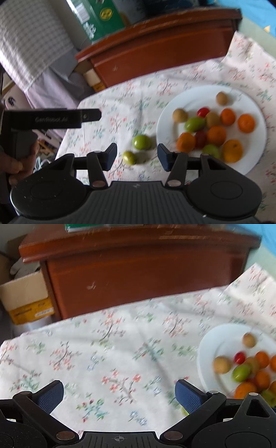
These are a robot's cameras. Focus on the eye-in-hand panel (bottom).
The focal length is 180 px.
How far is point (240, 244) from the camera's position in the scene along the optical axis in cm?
31.6

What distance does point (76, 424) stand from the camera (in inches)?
8.19

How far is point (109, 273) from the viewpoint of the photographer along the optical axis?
289mm

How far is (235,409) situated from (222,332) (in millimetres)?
262

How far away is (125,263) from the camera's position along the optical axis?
0.28 meters

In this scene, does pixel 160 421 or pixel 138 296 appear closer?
pixel 160 421

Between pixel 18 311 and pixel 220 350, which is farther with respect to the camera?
pixel 18 311

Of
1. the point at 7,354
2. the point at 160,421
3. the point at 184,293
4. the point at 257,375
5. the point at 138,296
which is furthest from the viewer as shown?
the point at 184,293

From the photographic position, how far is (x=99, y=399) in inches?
9.29

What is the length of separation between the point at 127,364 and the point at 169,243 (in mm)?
213

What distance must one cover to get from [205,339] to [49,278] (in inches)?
10.86

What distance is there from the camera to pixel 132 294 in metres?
0.34

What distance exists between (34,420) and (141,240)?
264mm

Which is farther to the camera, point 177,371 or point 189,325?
point 189,325

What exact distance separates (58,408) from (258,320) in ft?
1.42

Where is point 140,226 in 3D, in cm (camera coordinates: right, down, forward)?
(0.7, -16.0, 23.4)

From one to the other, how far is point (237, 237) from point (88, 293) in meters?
0.32

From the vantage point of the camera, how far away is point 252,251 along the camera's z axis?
368 mm

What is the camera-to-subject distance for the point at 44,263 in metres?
0.24

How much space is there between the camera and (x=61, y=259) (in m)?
0.24

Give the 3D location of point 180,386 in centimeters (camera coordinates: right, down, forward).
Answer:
(3.2, 3.7, 13.0)

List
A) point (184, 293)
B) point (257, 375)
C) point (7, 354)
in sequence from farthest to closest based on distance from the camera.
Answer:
point (184, 293) > point (7, 354) > point (257, 375)

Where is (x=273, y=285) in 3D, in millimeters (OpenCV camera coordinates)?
(318, -117, 331)
